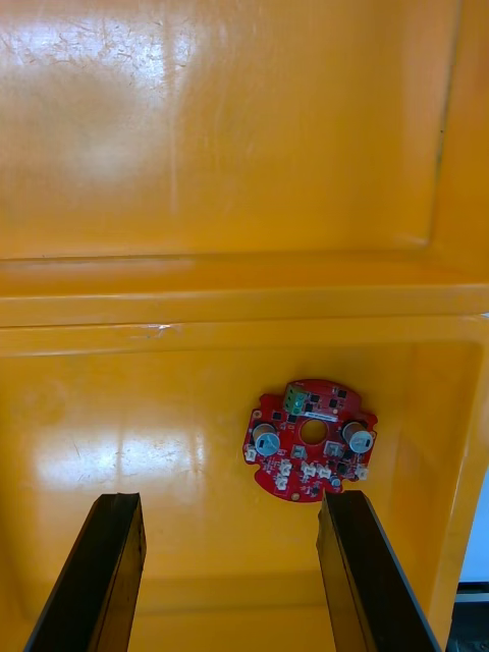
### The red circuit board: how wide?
8.8 cm

